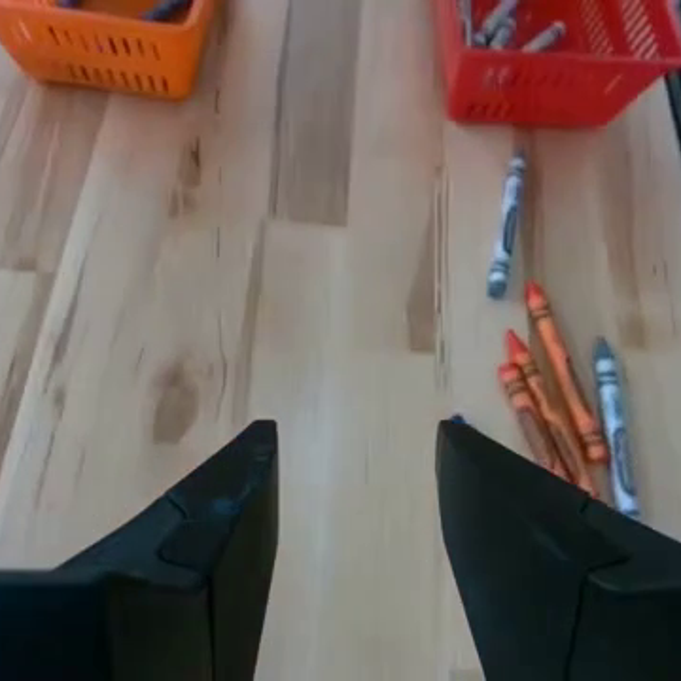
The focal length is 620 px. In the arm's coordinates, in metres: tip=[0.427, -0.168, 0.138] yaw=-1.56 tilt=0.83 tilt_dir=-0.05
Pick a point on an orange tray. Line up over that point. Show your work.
Orange tray: pixel (87, 46)
Going straight down, the gripper lands at: (314, 565)
Offset right in the picture ≈ -0.112 m
Offset up in the picture ≈ 0.230 m
Picture right, in the arm's axes = (cos(yaw), sin(yaw)) = (cos(-1.56), sin(-1.56)) = (0.011, -1.000)
Picture up, in the arm's axes = (-sin(yaw), cos(yaw)) = (1.000, 0.011)
Move = offset right * picture right + offset up * picture up = -0.112 * (0.011, -1.000) + 0.230 * (1.000, 0.011) = (0.229, 0.115) m
Goal = tip + move = (0.427, -0.168) + (0.229, 0.115) = (0.656, -0.053) m
Length of the move = sqrt(0.229^2 + 0.115^2) = 0.256 m
Lined up before moving (within 0.02 m)? 0.256 >= 0.02, so no
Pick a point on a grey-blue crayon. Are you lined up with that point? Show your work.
Grey-blue crayon: pixel (613, 415)
Going straight down, the gripper lands at: (314, 565)
Offset right in the picture ≈ 0.129 m
Offset up in the picture ≈ 0.061 m
Picture right, in the arm's axes = (cos(yaw), sin(yaw)) = (cos(-1.56), sin(-1.56)) = (0.011, -1.000)
Picture up, in the arm's axes = (-sin(yaw), cos(yaw)) = (1.000, 0.011)
Move = offset right * picture right + offset up * picture up = 0.129 * (0.011, -1.000) + 0.061 * (1.000, 0.011) = (0.062, -0.128) m
Goal = tip + move = (0.427, -0.168) + (0.062, -0.128) = (0.489, -0.296) m
Length of the move = sqrt(0.062^2 + (-0.128)^2) = 0.142 m
Lined up (within 0.02 m)? 0.142 >= 0.02, so no
